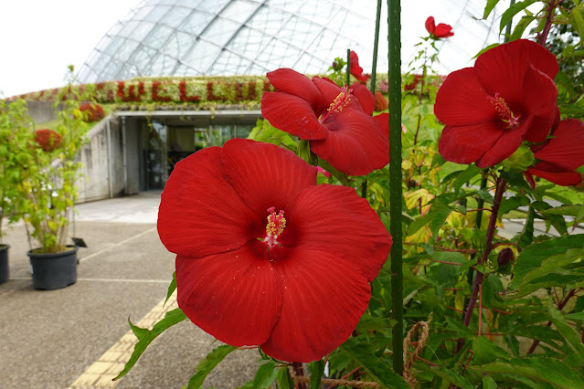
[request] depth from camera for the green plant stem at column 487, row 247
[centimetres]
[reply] Around 63 centimetres.
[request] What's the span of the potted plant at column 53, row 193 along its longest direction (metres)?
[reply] Around 1.44 metres.
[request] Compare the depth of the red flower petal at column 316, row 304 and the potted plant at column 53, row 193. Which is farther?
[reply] The potted plant.
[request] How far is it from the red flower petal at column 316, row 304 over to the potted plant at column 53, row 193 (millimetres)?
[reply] Around 2934 millimetres.
